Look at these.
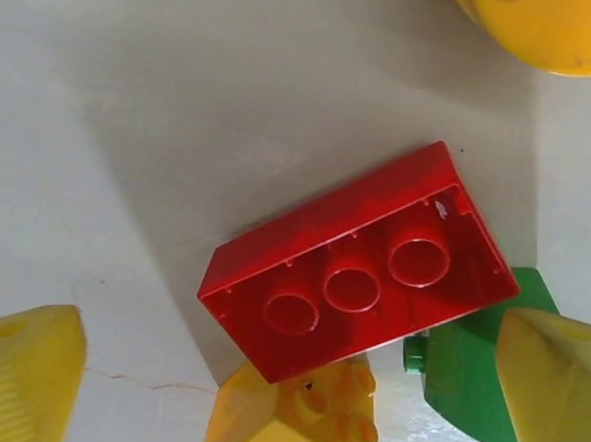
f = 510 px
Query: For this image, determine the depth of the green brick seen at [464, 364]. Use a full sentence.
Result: The camera is separated from the green brick seen at [464, 364] by 11.7cm.
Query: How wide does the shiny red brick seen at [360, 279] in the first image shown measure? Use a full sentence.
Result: Side to side, the width of the shiny red brick seen at [360, 279] in the first image shown is about 3.6cm.
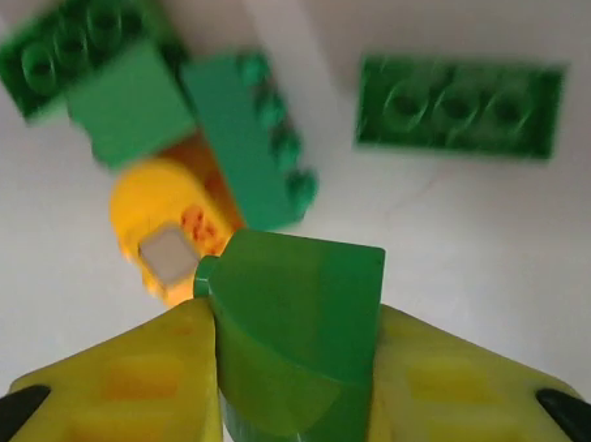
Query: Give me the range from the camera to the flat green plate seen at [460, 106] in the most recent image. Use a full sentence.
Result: The z-distance from the camera to the flat green plate seen at [460, 106] in the most recent image is 16.8cm.
